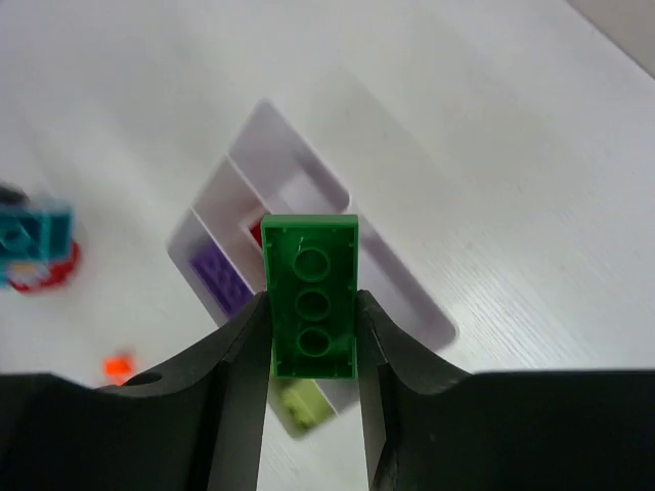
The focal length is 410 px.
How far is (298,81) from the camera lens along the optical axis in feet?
1.313

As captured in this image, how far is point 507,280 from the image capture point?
0.342 m

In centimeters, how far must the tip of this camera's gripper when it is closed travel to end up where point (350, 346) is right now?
2.1

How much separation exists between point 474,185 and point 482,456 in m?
0.347

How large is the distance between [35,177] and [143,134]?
143 mm

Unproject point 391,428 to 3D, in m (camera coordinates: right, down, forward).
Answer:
(0.010, 0.030, 0.068)

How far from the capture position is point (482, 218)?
0.351m

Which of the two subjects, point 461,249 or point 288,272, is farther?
point 461,249

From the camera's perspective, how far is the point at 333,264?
13.7cm

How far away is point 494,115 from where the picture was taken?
1.175ft

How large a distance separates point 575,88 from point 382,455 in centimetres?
38.0

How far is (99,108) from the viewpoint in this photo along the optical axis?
445 millimetres

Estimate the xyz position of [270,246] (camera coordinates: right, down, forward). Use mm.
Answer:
(-19, -1, 132)

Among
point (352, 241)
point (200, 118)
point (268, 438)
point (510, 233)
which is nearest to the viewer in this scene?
point (352, 241)

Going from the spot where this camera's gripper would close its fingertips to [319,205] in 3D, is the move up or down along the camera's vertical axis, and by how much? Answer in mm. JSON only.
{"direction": "up", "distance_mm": 60}

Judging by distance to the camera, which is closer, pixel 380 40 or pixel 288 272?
pixel 288 272

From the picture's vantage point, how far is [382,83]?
1.255 ft

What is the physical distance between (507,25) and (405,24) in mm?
91

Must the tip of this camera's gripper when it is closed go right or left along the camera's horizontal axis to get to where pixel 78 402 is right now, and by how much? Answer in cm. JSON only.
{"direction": "left", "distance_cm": 2.0}

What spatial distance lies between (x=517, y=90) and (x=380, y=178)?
0.469 feet

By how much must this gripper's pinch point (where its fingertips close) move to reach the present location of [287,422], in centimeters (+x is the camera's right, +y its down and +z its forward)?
(-2.7, 11.3, 15.6)

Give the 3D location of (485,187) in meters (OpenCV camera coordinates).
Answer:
(0.137, -0.053, 0.353)

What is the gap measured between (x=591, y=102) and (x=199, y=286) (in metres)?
0.368

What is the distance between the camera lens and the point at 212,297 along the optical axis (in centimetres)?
34.2

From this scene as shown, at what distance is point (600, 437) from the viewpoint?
0.102 feet

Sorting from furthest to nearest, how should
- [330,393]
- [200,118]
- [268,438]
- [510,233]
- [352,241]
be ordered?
[200,118], [268,438], [510,233], [330,393], [352,241]

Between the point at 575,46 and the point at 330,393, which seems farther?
the point at 575,46
